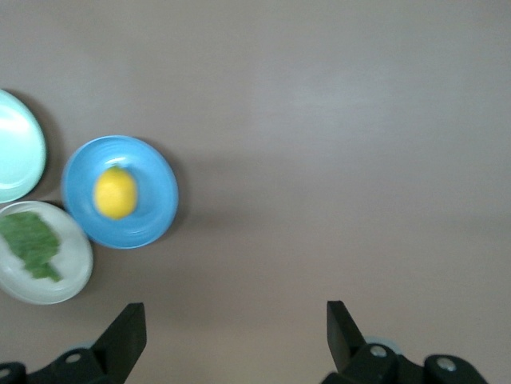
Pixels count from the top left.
Considering only vertical motion in the image, which direction moves the gripper toward the blue plate at x=133, y=155?

up

If the gripper's fingertips can go 0.6 m, is the lemon too far away to reach in a straight line?

no

Compared with the blue plate at x=133, y=155, is the gripper farther left?

no

